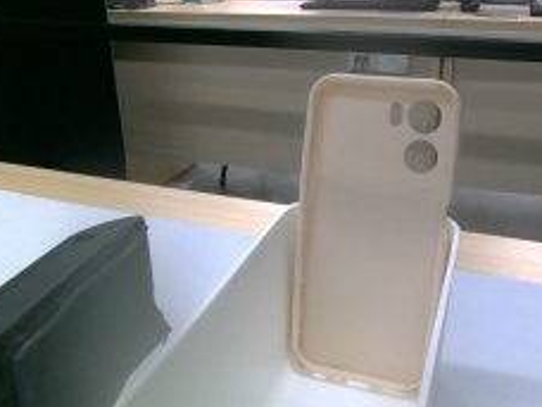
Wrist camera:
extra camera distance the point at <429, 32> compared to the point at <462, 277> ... 76.7 cm
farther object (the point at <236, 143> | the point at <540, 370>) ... the point at <236, 143>
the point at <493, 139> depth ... 140.0 cm
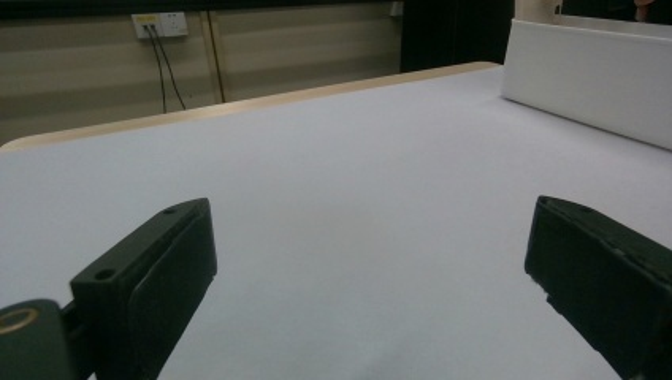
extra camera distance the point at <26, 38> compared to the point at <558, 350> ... 90.5 cm
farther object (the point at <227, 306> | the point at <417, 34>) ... the point at <417, 34>
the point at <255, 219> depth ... 24.4 cm
